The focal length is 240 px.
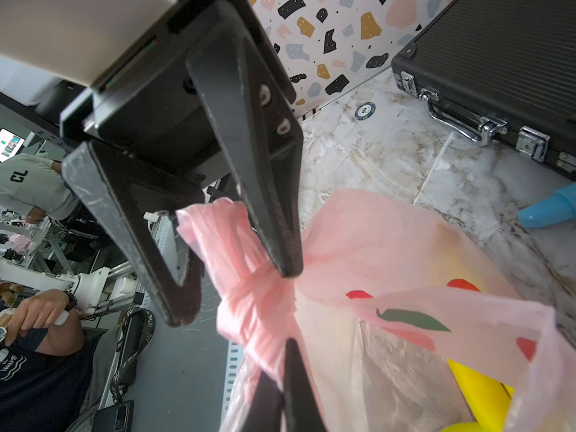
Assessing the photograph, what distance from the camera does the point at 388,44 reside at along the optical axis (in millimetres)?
540

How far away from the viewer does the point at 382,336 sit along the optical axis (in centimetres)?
30.8

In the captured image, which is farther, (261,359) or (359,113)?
(359,113)

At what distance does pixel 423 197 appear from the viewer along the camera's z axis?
1.151 ft

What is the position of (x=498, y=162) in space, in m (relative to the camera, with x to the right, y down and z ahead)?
(0.268, -0.064, 0.314)

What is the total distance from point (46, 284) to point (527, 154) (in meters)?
1.31

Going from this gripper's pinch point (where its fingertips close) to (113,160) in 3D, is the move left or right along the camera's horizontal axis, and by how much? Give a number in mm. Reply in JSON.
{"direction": "left", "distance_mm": 70}

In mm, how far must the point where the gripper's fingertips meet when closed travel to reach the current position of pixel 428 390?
256

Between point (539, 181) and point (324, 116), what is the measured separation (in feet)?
1.27

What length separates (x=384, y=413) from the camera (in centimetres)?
27.5

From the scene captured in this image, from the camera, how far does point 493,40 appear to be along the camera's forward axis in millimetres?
318

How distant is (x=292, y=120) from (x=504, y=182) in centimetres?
32.3

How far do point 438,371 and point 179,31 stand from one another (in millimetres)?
346

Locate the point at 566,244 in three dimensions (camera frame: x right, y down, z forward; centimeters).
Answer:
(28.0, 2.7, 25.0)

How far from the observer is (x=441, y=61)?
1.158ft

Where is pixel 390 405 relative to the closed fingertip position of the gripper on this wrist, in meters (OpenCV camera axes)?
(0.116, 0.148, 0.180)

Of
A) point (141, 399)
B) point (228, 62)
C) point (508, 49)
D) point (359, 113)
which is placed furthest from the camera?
point (141, 399)

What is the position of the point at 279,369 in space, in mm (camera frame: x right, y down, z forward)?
(-3, 45, 77)

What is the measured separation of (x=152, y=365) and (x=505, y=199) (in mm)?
707

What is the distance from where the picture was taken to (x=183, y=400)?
1.492 ft

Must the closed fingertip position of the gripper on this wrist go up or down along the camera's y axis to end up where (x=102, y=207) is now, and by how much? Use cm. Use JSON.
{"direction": "up", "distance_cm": 5.3}

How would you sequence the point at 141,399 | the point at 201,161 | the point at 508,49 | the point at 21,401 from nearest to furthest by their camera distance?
the point at 201,161 < the point at 508,49 < the point at 141,399 < the point at 21,401

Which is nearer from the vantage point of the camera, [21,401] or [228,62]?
[228,62]

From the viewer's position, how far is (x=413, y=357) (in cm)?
28.1

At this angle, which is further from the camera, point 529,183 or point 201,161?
point 529,183

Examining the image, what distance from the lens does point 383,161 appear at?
413mm

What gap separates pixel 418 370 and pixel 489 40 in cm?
39.7
